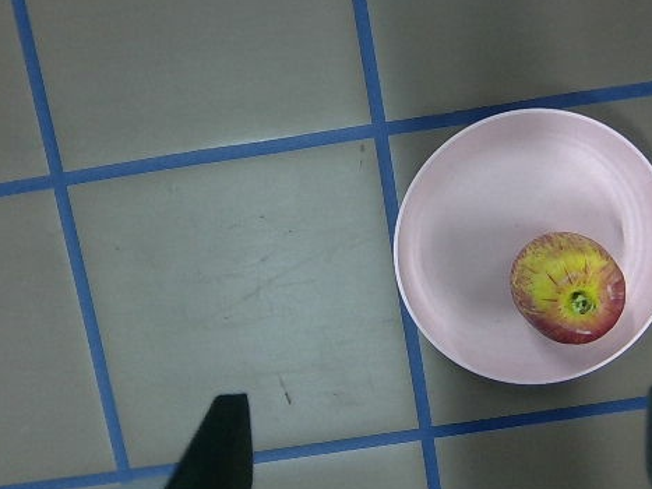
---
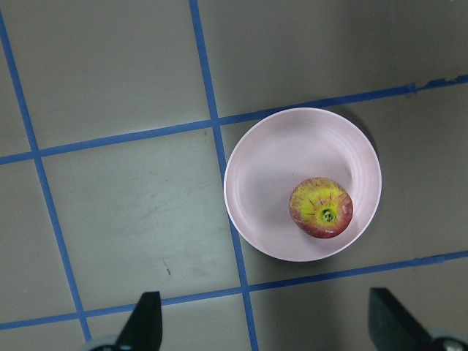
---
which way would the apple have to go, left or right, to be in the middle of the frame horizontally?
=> Left
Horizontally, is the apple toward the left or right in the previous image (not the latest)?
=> Right
